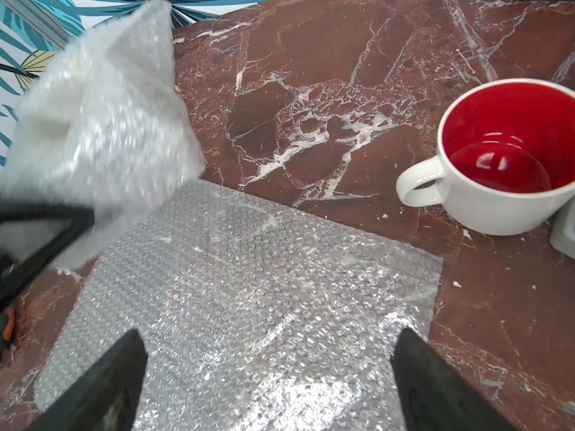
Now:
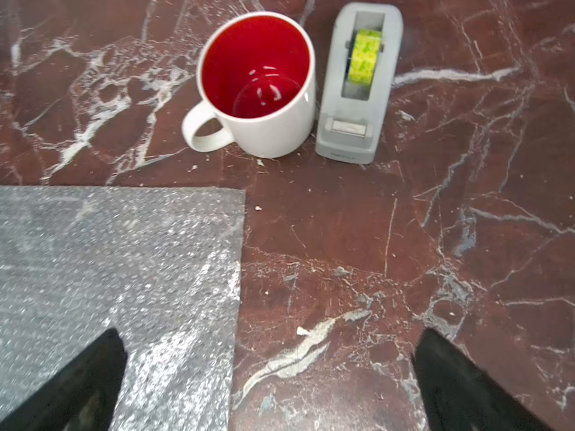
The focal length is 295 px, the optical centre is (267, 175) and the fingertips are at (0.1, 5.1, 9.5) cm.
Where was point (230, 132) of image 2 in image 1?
[442, 194]
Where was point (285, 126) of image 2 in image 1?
[529, 208]
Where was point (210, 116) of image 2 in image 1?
[439, 175]
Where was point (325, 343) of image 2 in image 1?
out of view
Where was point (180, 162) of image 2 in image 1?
[370, 206]
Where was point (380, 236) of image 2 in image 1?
out of view
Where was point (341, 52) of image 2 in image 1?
out of view
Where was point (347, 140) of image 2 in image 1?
out of view
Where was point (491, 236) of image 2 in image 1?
out of view
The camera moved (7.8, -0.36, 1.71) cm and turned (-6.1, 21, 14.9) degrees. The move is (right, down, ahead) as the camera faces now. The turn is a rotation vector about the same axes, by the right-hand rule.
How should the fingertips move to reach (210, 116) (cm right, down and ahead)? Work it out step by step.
Match in image 1: (439, 175)
Lens distortion: small
Corrected for the turn = (439, 175) rotated by (6.1, -21, -14.9) degrees = (308, 119)
Parallax in x = 308 - 210 = 98 px
Pixels from centre = 308 - 267 = 41 px
Depth = (focal length * move right - pixels from centre * move ahead) / parallax = (295 * 7.8 - 41 * 1.71) / 98 = (2301 - 70.11) / 98 = 2230.89 / 98 = 22.8 cm
Right of the camera: about -4.4 cm
Down from the camera: about -4.3 cm
From the fingertips = (right, down, depth) - fingertips = (-4.4, -4.3, 22.8) - (0.1, 5.1, 9.5) = (-4.5, -9.4, 13.3) cm
Would the fingertips close on that exact spot? no
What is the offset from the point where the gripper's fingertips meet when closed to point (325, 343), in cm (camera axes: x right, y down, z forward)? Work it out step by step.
Match in image 1: out of view, so can't triangulate
Estimated depth: about 23.3 cm
Right of the camera: about 4.6 cm
Down from the camera: about 12.4 cm
From the fingertips = (right, down, depth) - fingertips = (4.6, 12.4, 23.3) - (0.1, 5.1, 9.5) = (4.5, 7.3, 13.8) cm
Would the fingertips close on that exact spot? no
